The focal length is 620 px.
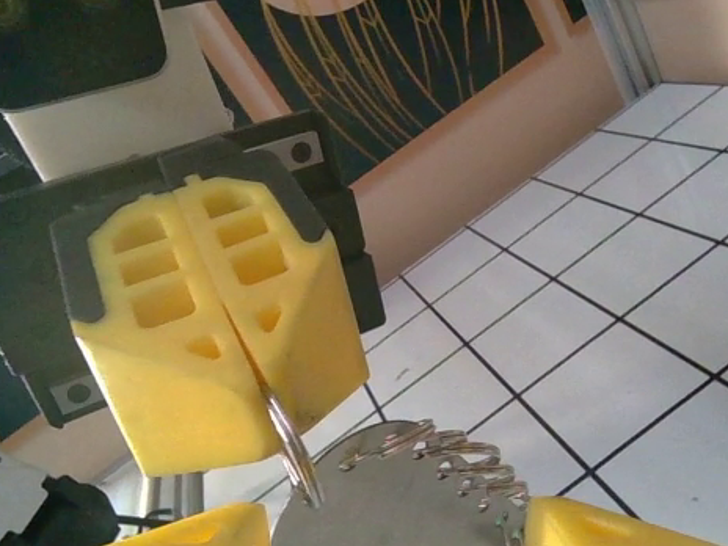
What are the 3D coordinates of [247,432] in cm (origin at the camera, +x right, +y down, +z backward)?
(-1.9, 2.6, -10.2)

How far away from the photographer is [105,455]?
0.786 m

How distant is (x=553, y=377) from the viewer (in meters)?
0.466

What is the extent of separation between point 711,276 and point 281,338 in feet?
1.463

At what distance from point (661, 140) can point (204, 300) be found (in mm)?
657

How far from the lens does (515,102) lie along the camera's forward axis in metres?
0.786

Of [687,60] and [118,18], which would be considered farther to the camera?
[687,60]

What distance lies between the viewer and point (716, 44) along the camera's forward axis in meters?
0.675

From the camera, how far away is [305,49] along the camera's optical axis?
711 millimetres

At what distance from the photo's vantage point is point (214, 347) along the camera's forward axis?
106 mm

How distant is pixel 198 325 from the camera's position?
10.8cm

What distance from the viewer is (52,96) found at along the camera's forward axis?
0.464 feet

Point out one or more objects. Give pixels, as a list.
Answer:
- keyring (291,451)

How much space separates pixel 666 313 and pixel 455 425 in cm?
18.1

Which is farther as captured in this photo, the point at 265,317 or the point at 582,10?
the point at 582,10

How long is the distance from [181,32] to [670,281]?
0.433 metres

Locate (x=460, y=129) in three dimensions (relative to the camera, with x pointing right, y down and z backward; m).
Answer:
(0.121, -0.178, -0.779)

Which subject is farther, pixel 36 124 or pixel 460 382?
pixel 460 382
